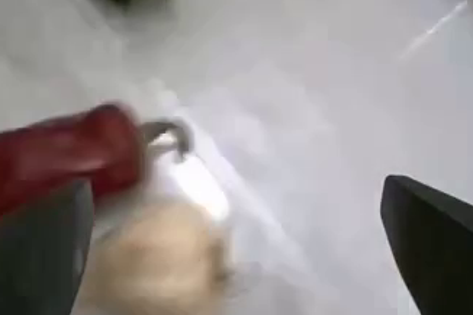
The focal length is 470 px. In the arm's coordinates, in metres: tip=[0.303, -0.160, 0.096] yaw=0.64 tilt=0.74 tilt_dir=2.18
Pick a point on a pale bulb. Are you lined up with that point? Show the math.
Pale bulb: pixel (158, 262)
Spot straight below the gripper: (213, 234)
Offset right in the picture ≈ -0.019 m
Offset up in the picture ≈ -0.010 m
Picture right, in the arm's axes = (cos(yaw), sin(yaw)) = (cos(0.64), sin(0.64)) = (0.802, 0.597)
Picture up, in the arm's axes = (-sin(yaw), cos(yaw)) = (-0.597, 0.802)
Move = offset right × picture right + offset up × picture up = -0.019 × (0.802, 0.597) + (-0.010) × (-0.597, 0.802) = (-0.009, -0.019) m
New position = tip + move = (0.303, -0.160) + (-0.009, -0.019) = (0.294, -0.179) m
Length of the move = √((-0.009)² + (-0.019)²) = 0.021 m
Lined up (within 0.02 m)? 0.021 ≥ 0.02, so no
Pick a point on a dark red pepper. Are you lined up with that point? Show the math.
Dark red pepper: pixel (0, 182)
Spot straight below the gripper: (213, 234)
Offset right in the picture ≈ -0.078 m
Offset up in the picture ≈ 0.019 m
Picture right, in the arm's axes = (cos(yaw), sin(yaw)) = (cos(0.64), sin(0.64)) = (0.802, 0.597)
Picture up, in the arm's axes = (-sin(yaw), cos(yaw)) = (-0.597, 0.802)
Move = offset right × picture right + offset up × picture up = -0.078 × (0.802, 0.597) + 0.019 × (-0.597, 0.802) = (-0.074, -0.031) m
New position = tip + move = (0.303, -0.160) + (-0.074, -0.031) = (0.229, -0.191) m
Length of the move = √((-0.074)² + (-0.031)²) = 0.080 m
Lined up (within 0.02 m)? 0.080 ≥ 0.02, so no
